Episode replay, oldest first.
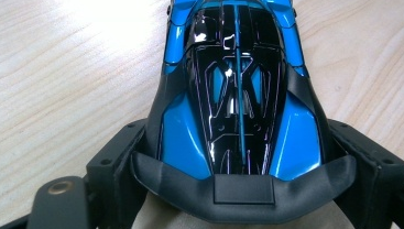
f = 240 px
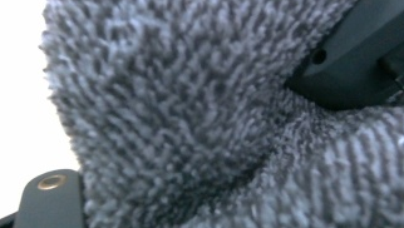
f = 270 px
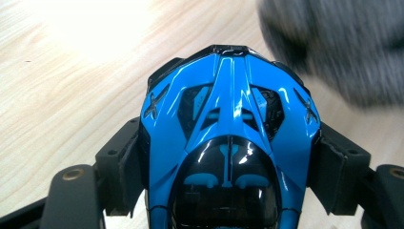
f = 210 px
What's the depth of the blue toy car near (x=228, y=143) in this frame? Roughly 67 millimeters
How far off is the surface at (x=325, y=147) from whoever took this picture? Roughly 70 millimeters
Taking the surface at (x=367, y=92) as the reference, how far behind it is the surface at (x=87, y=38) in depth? Roughly 139 millimeters
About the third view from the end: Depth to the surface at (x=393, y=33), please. Roughly 145 millimeters
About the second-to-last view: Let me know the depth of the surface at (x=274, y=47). Roughly 49 millimeters
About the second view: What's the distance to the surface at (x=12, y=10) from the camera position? Roughly 154 millimeters
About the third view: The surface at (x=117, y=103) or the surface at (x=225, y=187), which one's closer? The surface at (x=225, y=187)
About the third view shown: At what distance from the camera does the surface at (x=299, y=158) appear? Roughly 71 millimeters
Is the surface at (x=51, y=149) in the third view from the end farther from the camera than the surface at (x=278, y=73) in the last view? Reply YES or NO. YES
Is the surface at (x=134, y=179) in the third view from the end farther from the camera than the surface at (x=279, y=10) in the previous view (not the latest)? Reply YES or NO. YES
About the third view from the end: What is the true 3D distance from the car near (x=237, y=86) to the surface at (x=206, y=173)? Roughly 29 millimeters
